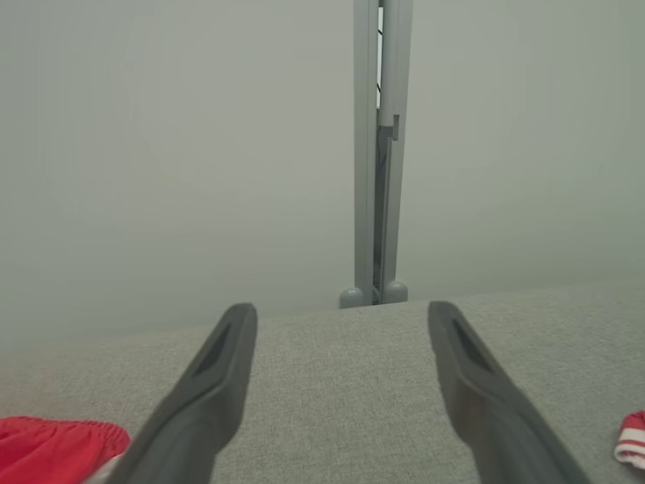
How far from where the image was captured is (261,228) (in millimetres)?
643

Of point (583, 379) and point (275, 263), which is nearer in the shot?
point (583, 379)

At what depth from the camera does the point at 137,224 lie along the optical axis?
2.042 ft

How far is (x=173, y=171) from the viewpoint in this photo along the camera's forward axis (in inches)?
23.66

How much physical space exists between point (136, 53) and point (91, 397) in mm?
420

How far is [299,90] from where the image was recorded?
22.84 inches

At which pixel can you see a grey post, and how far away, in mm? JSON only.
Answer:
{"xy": [376, 126], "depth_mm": 620}

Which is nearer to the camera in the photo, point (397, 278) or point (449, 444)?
point (449, 444)

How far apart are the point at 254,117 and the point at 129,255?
266 mm

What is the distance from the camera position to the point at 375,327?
14.47 inches

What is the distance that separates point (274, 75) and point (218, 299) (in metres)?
0.33

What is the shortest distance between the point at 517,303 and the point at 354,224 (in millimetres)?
305

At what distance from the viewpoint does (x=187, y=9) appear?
536 millimetres

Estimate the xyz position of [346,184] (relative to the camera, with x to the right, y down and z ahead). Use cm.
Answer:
(3.6, -8.2, 63.4)

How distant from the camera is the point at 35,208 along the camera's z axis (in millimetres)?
601

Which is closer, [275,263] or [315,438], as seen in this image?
[315,438]

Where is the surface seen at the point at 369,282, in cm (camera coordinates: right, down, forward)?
(7.9, 6.7, 70.5)

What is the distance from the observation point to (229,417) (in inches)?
2.99
